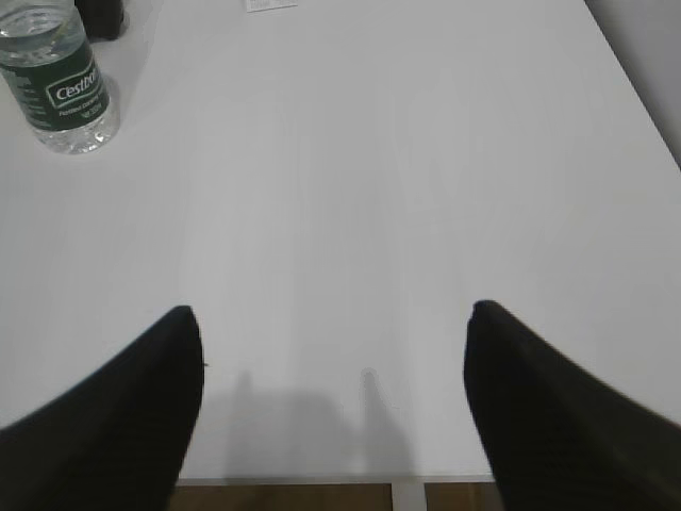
Question: Along the approach direction, how far must the gripper still advance to reach the bottle seen at 48,66 (cm)? Format: JSON
Answer: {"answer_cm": 23.8}

Question: In the image, to point at the bottle seen at 48,66, up or down for the end effector? Format: JSON
Answer: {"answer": "up"}

Question: Tell me the sideways offset of the bottle seen at 48,66 relative to the end effector. Give it in cm. Format: JSON Positive means right.
Answer: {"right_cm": -17.1}

